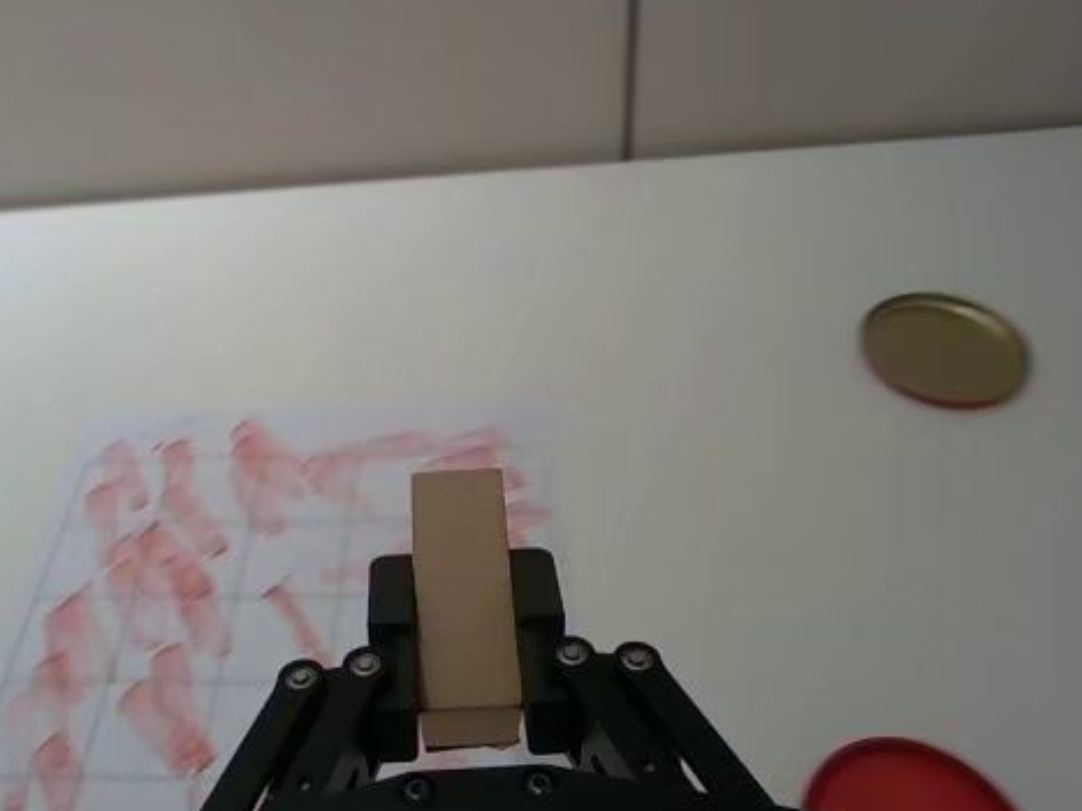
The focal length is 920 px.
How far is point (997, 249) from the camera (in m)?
0.426
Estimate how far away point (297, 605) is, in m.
0.335
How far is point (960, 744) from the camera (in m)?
0.278
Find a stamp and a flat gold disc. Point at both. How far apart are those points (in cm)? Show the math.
Stamp: at (464, 601), depth ~ 16.2 cm
Flat gold disc: at (948, 353), depth ~ 38.3 cm
Offset in the image plane ~ 21.6 cm
Depth offset = 38.3 - 16.2 = 22.1 cm
Total distance = sqrt(offset in the image plane**2 + depth offset**2) = sqrt(21.6**2 + 22.1**2) = 30.9 cm
